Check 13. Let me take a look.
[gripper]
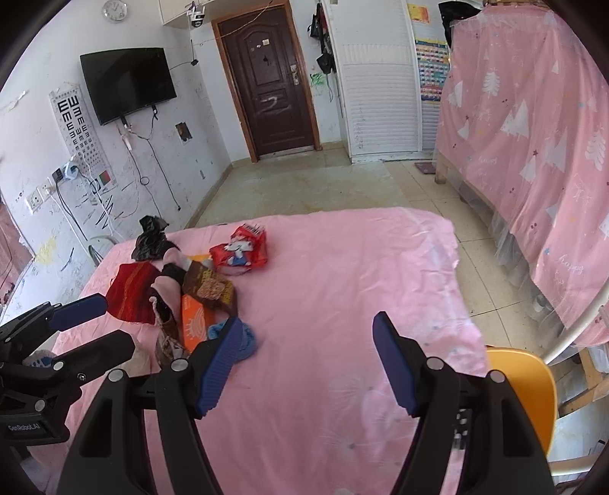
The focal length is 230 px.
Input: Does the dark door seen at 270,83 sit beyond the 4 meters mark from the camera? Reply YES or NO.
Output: NO
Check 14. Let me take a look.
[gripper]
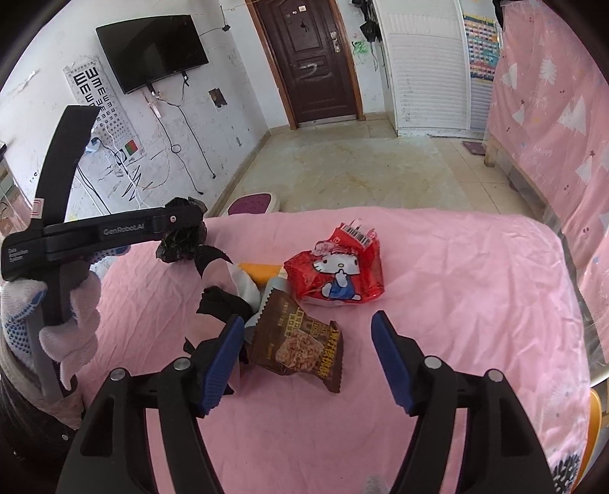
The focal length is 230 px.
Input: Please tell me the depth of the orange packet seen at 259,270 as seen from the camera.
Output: The range from the camera to the orange packet seen at 259,270 is 0.18 meters.
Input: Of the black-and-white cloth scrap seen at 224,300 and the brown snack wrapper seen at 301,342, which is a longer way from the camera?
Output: Looking at the black-and-white cloth scrap seen at 224,300 and the brown snack wrapper seen at 301,342, the one further back is the black-and-white cloth scrap.
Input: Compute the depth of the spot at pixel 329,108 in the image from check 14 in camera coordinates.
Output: The range from the camera to the spot at pixel 329,108 in the image from check 14 is 2.29 meters.
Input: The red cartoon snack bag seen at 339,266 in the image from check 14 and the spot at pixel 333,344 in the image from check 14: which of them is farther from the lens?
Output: Of the red cartoon snack bag seen at 339,266 in the image from check 14 and the spot at pixel 333,344 in the image from check 14, the camera is farther from the red cartoon snack bag seen at 339,266 in the image from check 14.
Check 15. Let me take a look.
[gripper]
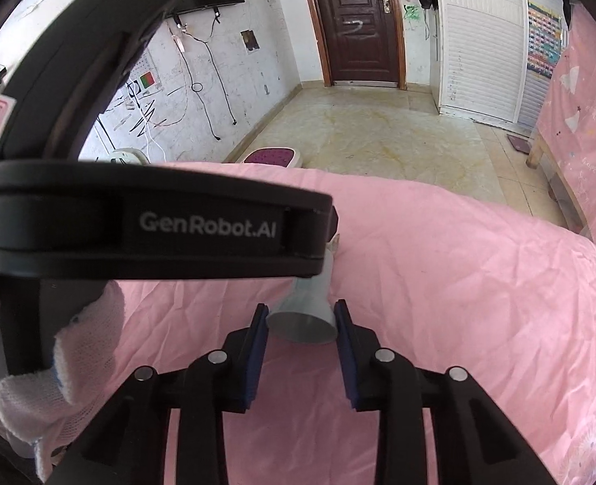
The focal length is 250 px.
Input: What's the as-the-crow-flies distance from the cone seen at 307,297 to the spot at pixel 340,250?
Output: The distance from the cone seen at 307,297 to the spot at pixel 340,250 is 0.05 meters.
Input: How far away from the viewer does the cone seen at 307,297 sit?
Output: Looking through the camera, the cone seen at 307,297 is about 0.11 meters away.
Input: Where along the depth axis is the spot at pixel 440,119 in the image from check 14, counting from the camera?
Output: The camera depth at the spot at pixel 440,119 in the image from check 14 is 1.62 meters.
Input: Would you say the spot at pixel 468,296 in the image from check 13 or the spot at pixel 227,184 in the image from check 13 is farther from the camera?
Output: Of the spot at pixel 468,296 in the image from check 13 and the spot at pixel 227,184 in the image from check 13, the more remote from the camera is the spot at pixel 227,184 in the image from check 13.
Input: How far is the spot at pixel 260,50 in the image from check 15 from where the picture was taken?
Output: The spot at pixel 260,50 in the image from check 15 has a depth from the camera of 1.61 meters.
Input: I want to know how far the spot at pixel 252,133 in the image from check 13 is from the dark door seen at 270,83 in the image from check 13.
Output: The spot at pixel 252,133 in the image from check 13 and the dark door seen at 270,83 in the image from check 13 sit about 0.66 meters from each other.
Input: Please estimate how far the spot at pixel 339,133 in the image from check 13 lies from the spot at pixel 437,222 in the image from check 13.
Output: The distance from the spot at pixel 339,133 in the image from check 13 to the spot at pixel 437,222 in the image from check 13 is 2.71 meters.
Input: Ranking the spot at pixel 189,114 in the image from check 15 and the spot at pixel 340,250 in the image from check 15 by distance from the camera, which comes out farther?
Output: Of the spot at pixel 189,114 in the image from check 15 and the spot at pixel 340,250 in the image from check 15, the one with the larger depth is the spot at pixel 189,114 in the image from check 15.
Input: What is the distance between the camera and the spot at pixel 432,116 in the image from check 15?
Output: From the look of it, the spot at pixel 432,116 in the image from check 15 is 1.66 meters from the camera.
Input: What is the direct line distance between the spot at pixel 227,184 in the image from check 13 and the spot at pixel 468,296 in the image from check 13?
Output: The Euclidean distance from the spot at pixel 227,184 in the image from check 13 to the spot at pixel 468,296 in the image from check 13 measures 2.45 meters.
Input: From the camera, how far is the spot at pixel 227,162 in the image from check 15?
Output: The distance from the camera to the spot at pixel 227,162 in the image from check 15 is 1.59 meters.
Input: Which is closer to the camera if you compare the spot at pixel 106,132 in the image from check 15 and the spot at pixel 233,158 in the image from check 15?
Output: Checking the spot at pixel 106,132 in the image from check 15 against the spot at pixel 233,158 in the image from check 15, the one with less depth is the spot at pixel 106,132 in the image from check 15.
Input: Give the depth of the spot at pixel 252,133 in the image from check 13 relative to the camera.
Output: Measured from the camera, the spot at pixel 252,133 in the image from check 13 is 2.52 meters away.
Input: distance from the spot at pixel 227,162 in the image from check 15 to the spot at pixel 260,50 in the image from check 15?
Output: The estimated distance from the spot at pixel 260,50 in the image from check 15 to the spot at pixel 227,162 in the image from check 15 is 1.08 meters.
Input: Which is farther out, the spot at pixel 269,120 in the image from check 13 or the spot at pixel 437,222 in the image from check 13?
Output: Checking the spot at pixel 269,120 in the image from check 13 against the spot at pixel 437,222 in the image from check 13, the farther from the camera turns out to be the spot at pixel 269,120 in the image from check 13.
